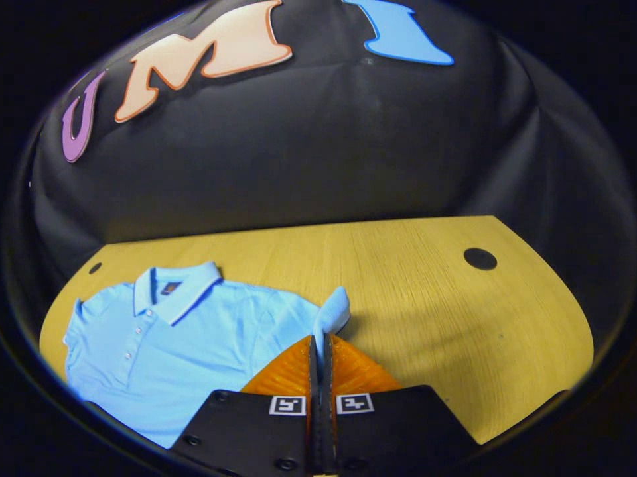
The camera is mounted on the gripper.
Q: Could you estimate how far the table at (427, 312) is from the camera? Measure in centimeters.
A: 19.0
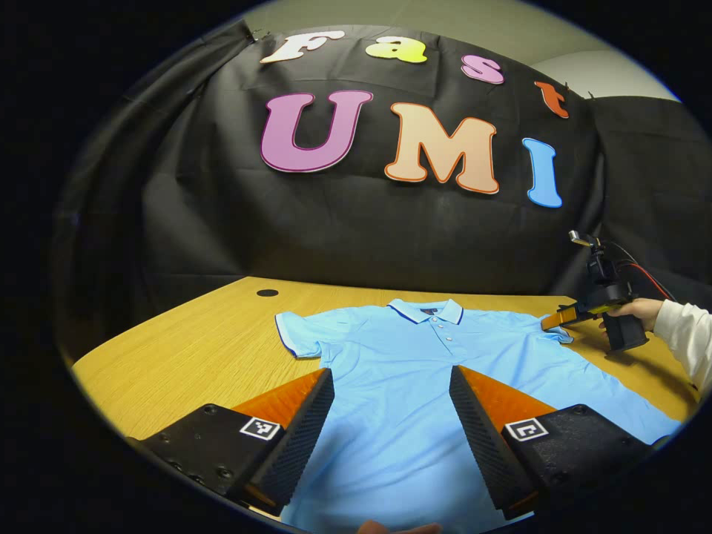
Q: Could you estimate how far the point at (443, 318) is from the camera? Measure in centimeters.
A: 41.3
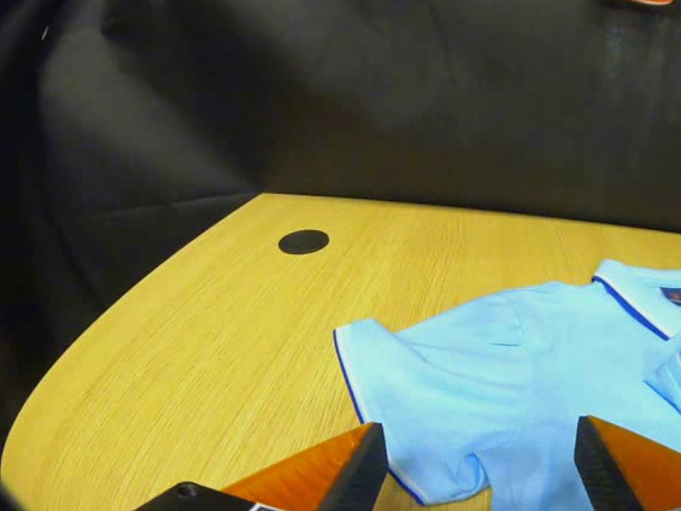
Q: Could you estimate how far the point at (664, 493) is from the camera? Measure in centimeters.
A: 5.5
